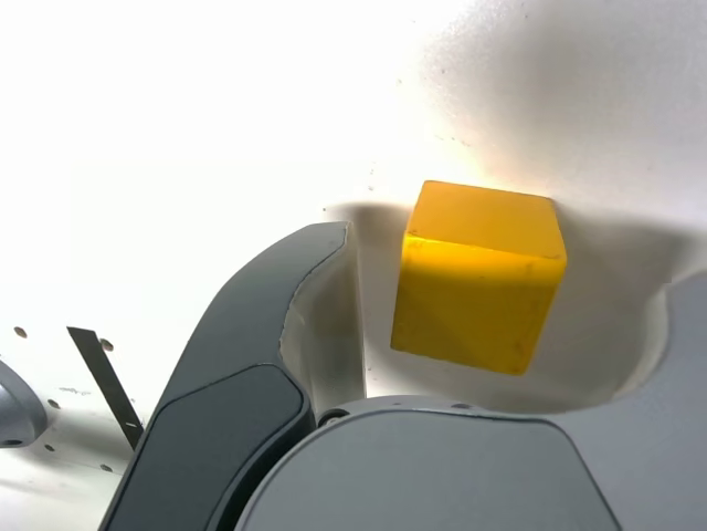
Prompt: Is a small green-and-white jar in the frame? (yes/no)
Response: No.

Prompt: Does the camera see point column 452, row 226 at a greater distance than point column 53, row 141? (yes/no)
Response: No.

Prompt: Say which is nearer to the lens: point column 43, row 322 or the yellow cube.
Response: The yellow cube is closest.

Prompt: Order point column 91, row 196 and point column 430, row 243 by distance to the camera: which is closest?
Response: It's point column 430, row 243.

